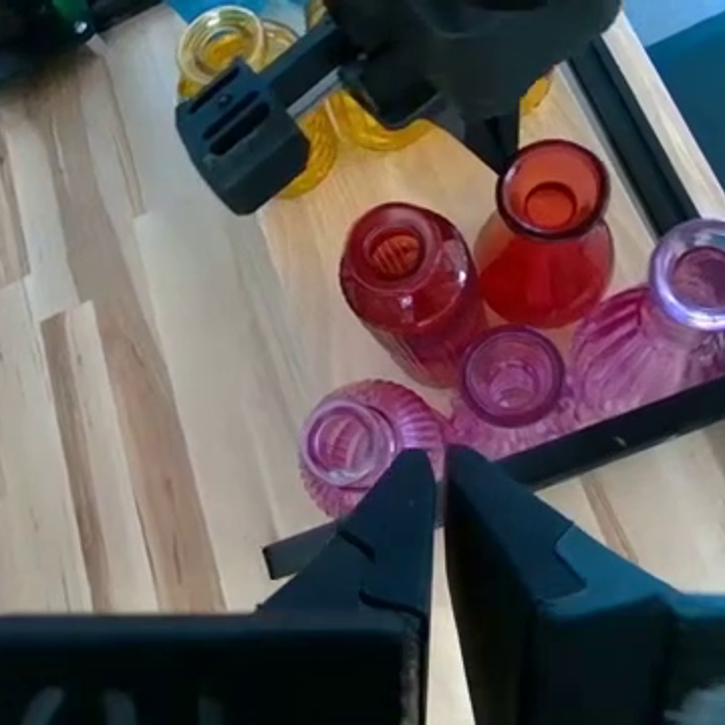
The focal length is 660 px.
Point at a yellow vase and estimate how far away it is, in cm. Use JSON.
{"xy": [226, 37], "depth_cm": 31.4}
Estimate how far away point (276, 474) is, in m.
0.41
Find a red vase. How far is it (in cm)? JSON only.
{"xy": [409, 284], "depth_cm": 23.5}
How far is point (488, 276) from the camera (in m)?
0.31
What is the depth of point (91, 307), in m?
0.46
